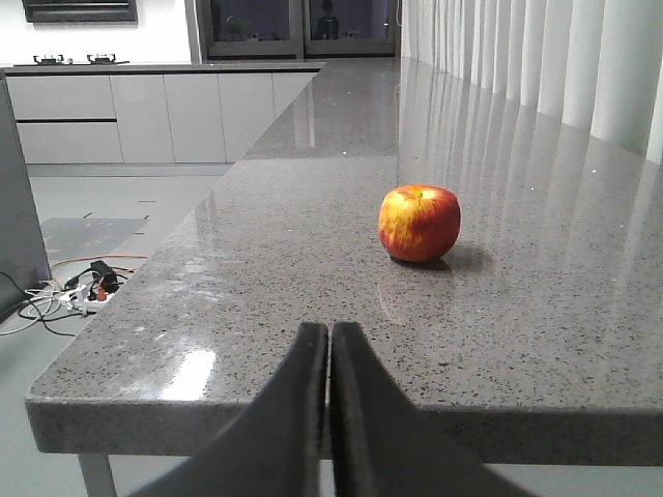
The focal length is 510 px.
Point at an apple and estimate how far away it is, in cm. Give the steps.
Pixel: (420, 214)
Endpoints: (378, 223), (459, 223)
Apparent span = 459 − 378 = 81 px
Physical span ≈ 7.0 cm
Distance from the camera = focal length × physical span / apparent span = 510 × 7.0 / 81 = 44.1 cm
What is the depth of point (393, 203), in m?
0.445
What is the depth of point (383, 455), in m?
0.070
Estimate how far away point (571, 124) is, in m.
1.103
